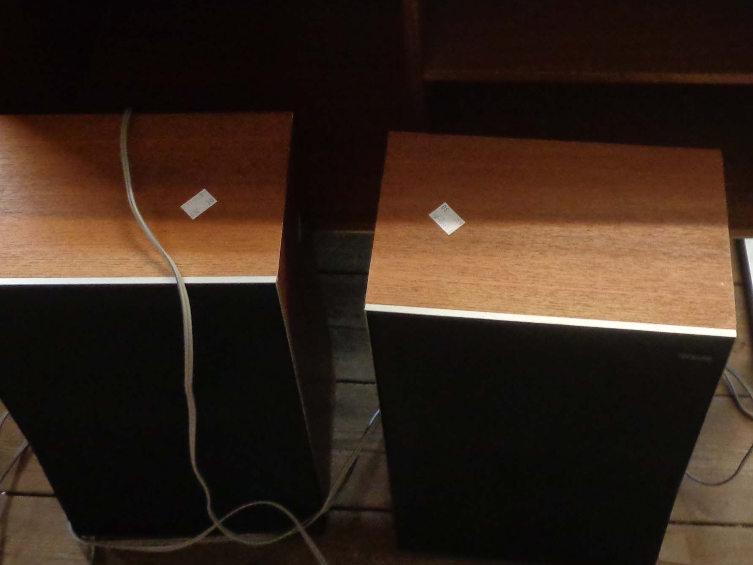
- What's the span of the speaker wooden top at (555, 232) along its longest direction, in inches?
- 10.8 in
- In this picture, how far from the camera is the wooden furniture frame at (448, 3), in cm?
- 150.1 cm
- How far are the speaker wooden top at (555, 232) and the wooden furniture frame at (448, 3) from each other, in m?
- 0.251 m
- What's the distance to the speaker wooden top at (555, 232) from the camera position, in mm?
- 1353 mm
